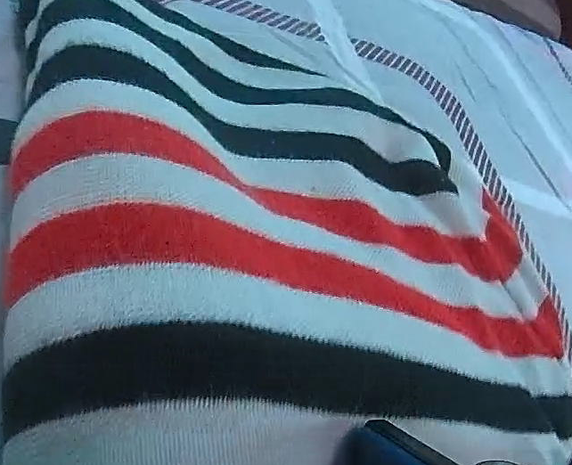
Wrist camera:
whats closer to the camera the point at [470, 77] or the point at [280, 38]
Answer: The point at [280, 38].
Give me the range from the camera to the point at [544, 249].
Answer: 35.5 centimetres.
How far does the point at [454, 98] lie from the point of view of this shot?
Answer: 41.0 centimetres.
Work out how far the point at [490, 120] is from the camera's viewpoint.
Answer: 42.6 centimetres.
